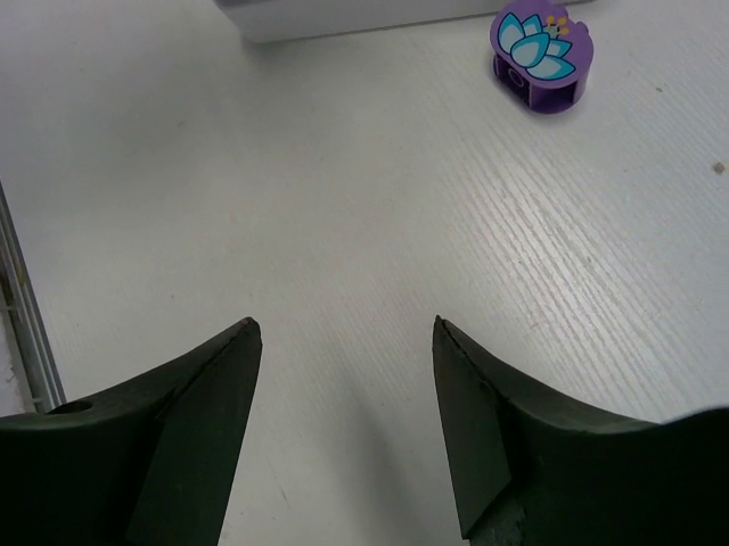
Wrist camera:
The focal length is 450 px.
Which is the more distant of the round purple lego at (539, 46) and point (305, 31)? Point (305, 31)
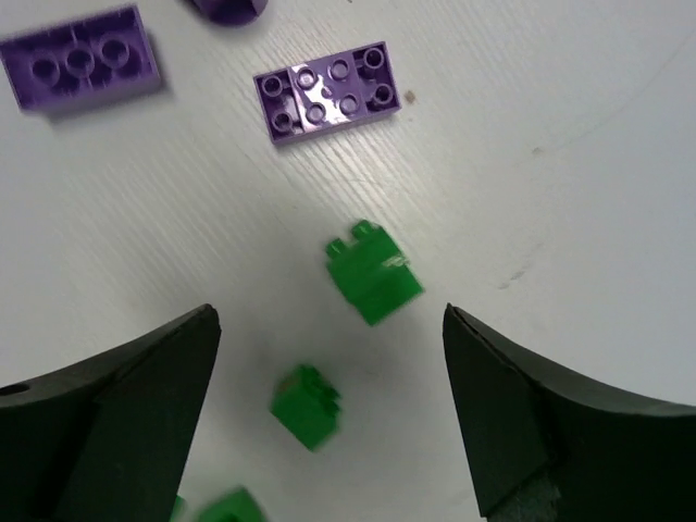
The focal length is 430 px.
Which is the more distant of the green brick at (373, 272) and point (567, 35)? Point (567, 35)
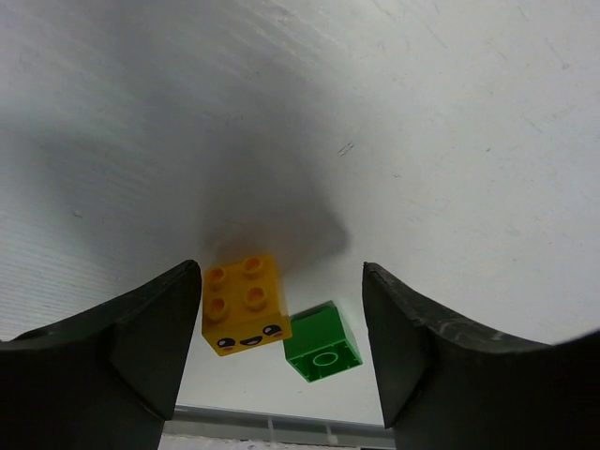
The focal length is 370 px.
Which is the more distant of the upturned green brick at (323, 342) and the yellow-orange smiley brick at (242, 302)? The upturned green brick
